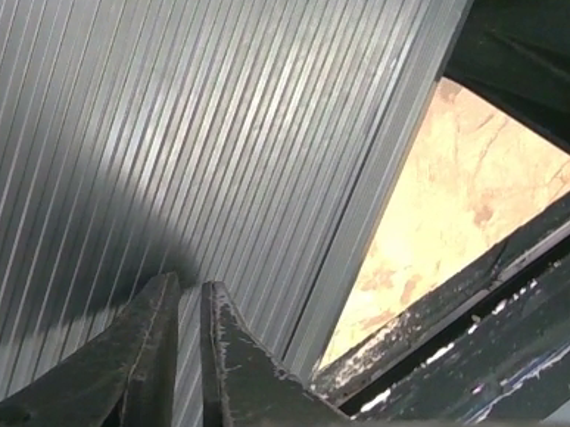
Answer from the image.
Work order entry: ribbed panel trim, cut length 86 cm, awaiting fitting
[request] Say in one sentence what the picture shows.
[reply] The picture shows a close-up of a gripper's dark fingers in front of a shiny grey ribbed panel, with a tan surface and dark objects to the right.
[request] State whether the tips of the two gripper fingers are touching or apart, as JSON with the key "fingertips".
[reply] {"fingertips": "apart"}
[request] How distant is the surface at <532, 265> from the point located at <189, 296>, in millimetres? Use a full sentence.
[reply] Taking depth into account, the point located at <189, 296> and the surface at <532, 265> are 313 millimeters apart.
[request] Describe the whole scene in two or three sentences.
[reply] A grey, ribbed panel with a metallic sheen fills most of the view, with a dark shadow across its left side. Two dark gripper fingers reach in from the bottom edge. On the right, a patch of mottled tan surface shows between dark shapes, including a scuffed dark bar in the lower corner.
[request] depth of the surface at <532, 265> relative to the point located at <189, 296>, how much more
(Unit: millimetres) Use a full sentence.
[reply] The extra depth of the surface at <532, 265> over the point located at <189, 296> is 267 millimeters.
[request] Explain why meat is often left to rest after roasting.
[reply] Resting helps the meat hold on to its juices, so less runs out when it is carved.
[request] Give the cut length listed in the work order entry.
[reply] 86 cm
